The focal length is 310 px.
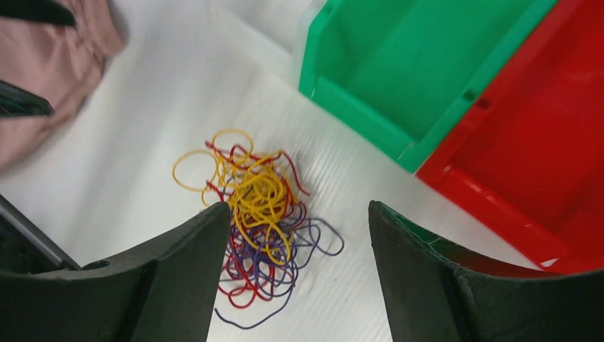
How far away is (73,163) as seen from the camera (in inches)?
15.52

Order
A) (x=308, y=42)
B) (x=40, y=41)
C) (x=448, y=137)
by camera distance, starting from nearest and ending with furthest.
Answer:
(x=448, y=137)
(x=308, y=42)
(x=40, y=41)

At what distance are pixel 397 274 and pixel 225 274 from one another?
0.829ft

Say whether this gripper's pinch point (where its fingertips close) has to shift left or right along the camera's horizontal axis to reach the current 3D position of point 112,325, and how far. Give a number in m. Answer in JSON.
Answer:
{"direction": "left", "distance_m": 0.035}

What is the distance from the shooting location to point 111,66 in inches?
14.99

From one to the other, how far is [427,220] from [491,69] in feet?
0.429

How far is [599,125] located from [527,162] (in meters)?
0.053

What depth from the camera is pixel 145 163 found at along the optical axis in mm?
358

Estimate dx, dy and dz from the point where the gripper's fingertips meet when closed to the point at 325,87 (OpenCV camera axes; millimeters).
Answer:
(22, -84, 97)

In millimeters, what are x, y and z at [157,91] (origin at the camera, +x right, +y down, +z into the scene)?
(-167, -94, 358)

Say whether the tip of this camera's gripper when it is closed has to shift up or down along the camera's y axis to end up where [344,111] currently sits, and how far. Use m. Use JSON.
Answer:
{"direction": "up", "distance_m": 0.066}

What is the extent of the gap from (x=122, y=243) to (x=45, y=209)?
13.9cm

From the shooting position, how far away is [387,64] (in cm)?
27.6

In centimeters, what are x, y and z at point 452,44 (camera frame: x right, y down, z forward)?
(13.0, -10.9, 26.0)

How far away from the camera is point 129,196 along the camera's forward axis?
0.364 metres

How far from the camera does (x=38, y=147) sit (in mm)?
415

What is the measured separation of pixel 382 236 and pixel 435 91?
18.9 cm

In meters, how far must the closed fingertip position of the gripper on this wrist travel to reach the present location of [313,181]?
0.147

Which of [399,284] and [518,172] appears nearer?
[399,284]

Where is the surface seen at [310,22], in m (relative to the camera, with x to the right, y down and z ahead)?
(0.007, -0.108, 0.222)

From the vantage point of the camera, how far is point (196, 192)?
33.5 centimetres

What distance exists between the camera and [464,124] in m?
0.187

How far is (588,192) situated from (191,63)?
38.2 centimetres

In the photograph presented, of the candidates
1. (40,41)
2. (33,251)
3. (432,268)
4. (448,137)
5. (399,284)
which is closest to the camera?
(432,268)

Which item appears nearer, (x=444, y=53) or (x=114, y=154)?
(x=444, y=53)

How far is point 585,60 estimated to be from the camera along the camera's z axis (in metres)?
0.231

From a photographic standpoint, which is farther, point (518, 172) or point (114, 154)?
point (114, 154)
